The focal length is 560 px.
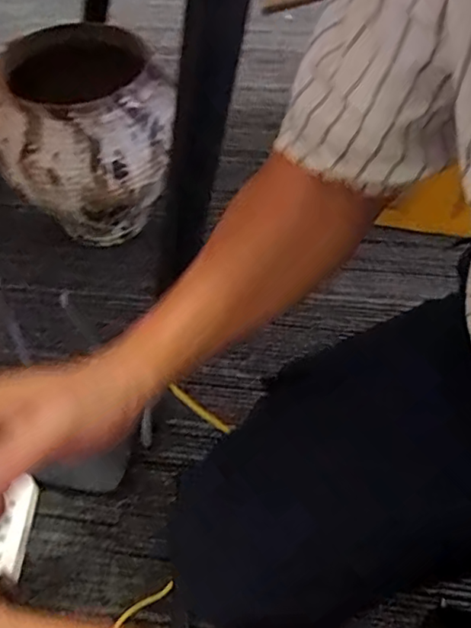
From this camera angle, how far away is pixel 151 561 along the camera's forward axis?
0.654 metres

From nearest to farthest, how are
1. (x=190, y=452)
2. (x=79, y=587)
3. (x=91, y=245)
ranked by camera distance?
(x=79, y=587) → (x=190, y=452) → (x=91, y=245)

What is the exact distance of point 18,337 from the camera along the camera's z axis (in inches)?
33.11

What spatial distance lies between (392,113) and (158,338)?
18.7 centimetres

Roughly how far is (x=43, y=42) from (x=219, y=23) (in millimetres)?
455

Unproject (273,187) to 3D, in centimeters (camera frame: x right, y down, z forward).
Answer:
(2.4, -8.5, 39.1)

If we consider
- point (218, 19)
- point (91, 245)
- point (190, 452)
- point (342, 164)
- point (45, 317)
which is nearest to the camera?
point (342, 164)

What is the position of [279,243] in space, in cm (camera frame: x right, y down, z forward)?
(2.9, -4.7, 38.9)

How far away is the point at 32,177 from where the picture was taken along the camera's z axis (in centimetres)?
77.1

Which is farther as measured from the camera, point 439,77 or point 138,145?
point 138,145

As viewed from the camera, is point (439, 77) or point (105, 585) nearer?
point (439, 77)

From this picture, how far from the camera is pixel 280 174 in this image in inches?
15.54

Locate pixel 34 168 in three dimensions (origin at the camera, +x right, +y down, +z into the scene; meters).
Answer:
(-0.276, -0.198, 0.765)

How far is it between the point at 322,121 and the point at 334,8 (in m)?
0.061

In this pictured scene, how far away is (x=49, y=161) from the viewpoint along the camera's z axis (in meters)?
0.760

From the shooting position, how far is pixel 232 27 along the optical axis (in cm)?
49.6

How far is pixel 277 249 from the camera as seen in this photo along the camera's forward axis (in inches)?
15.30

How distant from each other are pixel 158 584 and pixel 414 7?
0.607m

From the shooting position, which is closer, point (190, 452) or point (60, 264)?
point (190, 452)

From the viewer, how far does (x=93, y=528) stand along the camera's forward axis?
26.46 inches

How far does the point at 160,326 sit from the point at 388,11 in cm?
21.1

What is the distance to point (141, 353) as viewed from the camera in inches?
13.88

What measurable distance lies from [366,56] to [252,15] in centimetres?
22.3
